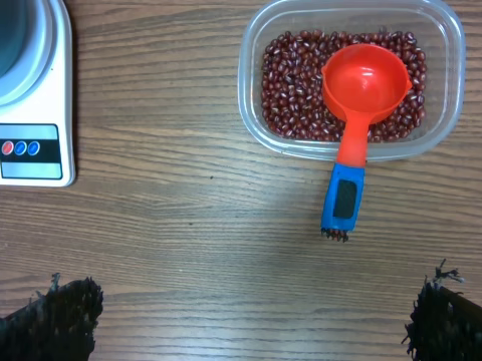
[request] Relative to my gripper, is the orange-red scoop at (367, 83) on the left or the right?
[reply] right
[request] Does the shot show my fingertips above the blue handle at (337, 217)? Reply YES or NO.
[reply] NO
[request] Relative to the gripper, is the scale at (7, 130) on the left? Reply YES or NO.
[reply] YES
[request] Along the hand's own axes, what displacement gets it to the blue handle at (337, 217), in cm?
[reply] 5.1 to the right, 4.3 down, 11.7 forward
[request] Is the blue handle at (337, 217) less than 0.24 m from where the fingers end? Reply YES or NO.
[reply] YES
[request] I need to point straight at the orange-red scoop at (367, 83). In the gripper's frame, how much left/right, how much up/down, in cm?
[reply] 8.7 to the right, 3.1 up
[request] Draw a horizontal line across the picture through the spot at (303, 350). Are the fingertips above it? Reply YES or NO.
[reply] YES
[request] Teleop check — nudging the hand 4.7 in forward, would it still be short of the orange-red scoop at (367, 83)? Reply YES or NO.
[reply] YES
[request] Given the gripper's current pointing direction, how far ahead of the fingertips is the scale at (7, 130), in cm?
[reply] 23.7
